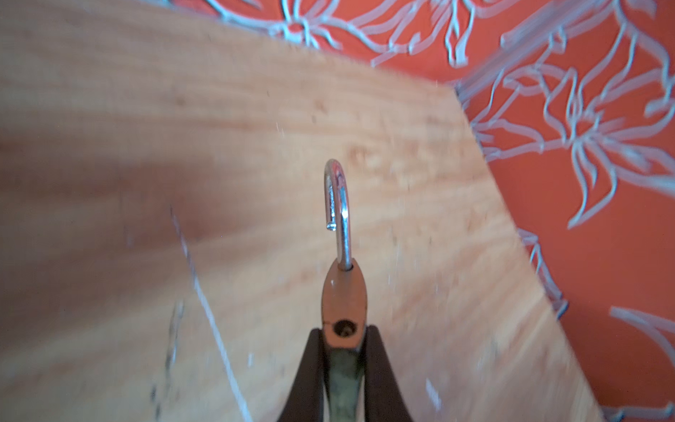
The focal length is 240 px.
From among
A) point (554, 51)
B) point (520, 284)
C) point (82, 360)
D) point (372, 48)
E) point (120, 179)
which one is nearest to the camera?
point (82, 360)

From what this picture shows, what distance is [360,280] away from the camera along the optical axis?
0.09 m

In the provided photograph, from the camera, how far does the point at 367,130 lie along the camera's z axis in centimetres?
32.9

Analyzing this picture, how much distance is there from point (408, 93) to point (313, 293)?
0.37 m

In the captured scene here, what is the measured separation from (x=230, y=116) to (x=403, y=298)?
0.25 metres

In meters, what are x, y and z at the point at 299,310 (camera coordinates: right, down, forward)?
(-0.032, 0.078, 0.207)

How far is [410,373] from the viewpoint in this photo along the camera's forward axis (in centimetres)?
24.7

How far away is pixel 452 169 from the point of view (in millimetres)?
424

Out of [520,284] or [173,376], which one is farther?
[520,284]

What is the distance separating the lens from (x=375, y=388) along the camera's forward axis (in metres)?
0.06

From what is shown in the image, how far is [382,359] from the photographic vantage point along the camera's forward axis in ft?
0.23

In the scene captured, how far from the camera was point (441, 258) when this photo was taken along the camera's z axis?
331 mm

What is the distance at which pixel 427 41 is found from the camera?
0.41m

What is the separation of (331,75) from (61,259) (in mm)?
307

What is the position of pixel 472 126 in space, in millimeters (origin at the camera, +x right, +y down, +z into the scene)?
(346, -202, 603)

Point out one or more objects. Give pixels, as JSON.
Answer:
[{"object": "brass padlock", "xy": [345, 294]}]

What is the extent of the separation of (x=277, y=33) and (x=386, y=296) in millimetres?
329

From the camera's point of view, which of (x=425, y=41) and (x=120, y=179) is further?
(x=425, y=41)
